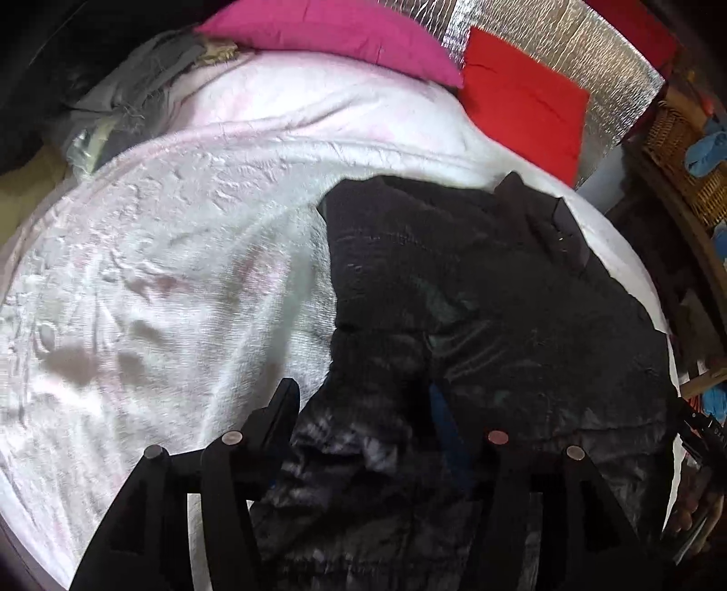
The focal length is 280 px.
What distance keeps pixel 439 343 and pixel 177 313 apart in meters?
0.18

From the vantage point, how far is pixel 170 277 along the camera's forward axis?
7.17 inches

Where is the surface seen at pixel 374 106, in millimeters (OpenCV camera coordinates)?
(17, -277, 301)

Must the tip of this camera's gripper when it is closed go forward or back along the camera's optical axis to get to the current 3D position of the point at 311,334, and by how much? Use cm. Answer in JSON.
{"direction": "forward", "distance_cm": 5.8}

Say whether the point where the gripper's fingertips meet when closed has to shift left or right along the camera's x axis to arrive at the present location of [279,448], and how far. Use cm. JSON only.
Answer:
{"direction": "left", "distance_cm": 2.6}

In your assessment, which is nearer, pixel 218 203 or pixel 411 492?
pixel 411 492

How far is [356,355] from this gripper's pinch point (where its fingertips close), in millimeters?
17

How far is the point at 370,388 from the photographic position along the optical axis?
13.0cm

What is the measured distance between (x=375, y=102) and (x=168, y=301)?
345mm

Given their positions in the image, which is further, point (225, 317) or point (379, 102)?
point (379, 102)

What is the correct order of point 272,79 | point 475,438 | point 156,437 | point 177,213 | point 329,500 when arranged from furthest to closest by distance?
point 272,79, point 177,213, point 156,437, point 329,500, point 475,438

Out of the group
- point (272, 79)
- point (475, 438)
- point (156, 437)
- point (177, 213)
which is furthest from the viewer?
point (272, 79)

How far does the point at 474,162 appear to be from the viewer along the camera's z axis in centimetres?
36.7

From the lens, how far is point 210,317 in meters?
0.17

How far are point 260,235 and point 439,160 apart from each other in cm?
27.2

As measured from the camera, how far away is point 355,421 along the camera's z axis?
0.392ft

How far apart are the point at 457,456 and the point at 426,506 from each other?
0.06 meters

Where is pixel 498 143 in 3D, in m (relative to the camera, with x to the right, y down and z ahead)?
(0.291, -0.358, 0.463)

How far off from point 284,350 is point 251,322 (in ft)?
0.10

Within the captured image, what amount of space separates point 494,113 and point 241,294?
0.63 meters

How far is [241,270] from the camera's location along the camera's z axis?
0.20 m

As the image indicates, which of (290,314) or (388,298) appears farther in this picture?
(290,314)

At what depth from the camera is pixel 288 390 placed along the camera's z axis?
0.329 ft

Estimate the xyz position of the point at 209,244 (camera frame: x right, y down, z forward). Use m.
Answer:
(-0.128, -0.056, 0.204)

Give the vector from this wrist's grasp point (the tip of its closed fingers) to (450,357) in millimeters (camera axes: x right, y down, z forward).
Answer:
(51, -8, 23)

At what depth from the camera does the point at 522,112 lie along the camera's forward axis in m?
0.45

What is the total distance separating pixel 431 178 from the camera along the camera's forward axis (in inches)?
12.55
